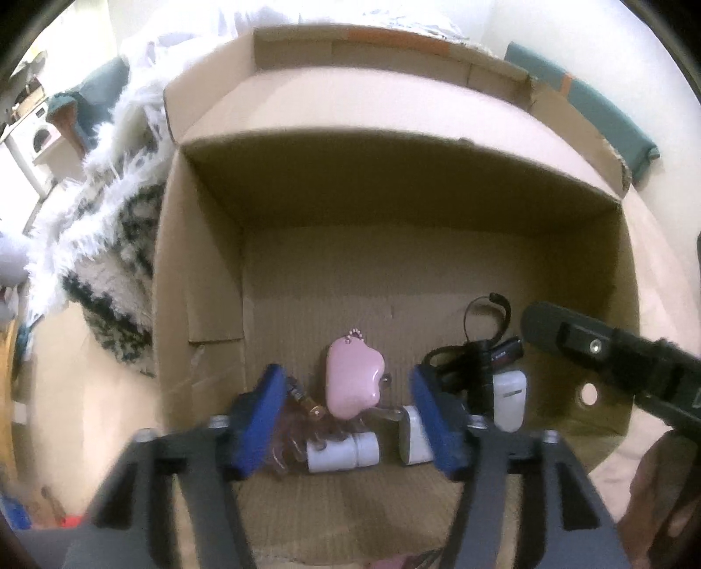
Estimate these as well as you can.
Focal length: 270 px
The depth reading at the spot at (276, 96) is 0.112 metres.
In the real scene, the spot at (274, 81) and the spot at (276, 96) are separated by 0.048 metres, point to point.
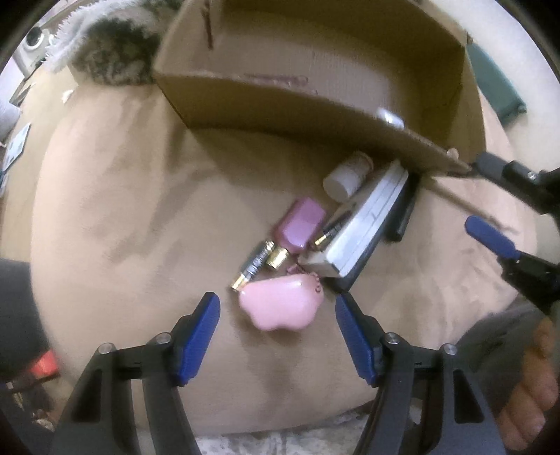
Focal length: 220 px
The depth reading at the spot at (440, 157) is 0.125 metres.
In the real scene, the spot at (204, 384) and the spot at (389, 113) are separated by 0.303 metres, point to point.
